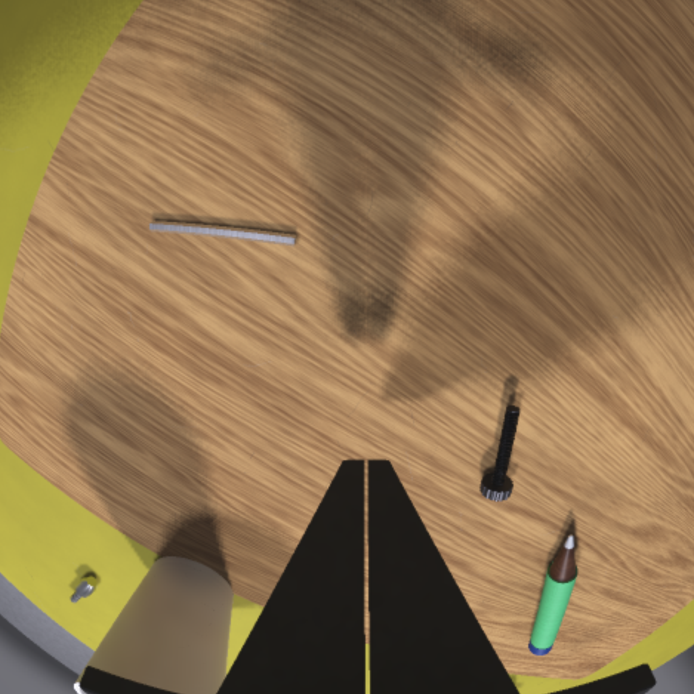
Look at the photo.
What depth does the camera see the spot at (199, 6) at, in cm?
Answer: That's 10.3 cm.
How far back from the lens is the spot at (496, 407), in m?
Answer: 0.151 m from the camera.
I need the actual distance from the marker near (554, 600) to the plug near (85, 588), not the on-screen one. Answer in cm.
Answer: Around 30.1 cm.
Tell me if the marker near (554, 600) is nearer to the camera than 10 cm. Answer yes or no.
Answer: no
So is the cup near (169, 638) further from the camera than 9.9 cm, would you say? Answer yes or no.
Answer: yes
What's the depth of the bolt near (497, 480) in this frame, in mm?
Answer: Roughly 151 mm from the viewpoint.
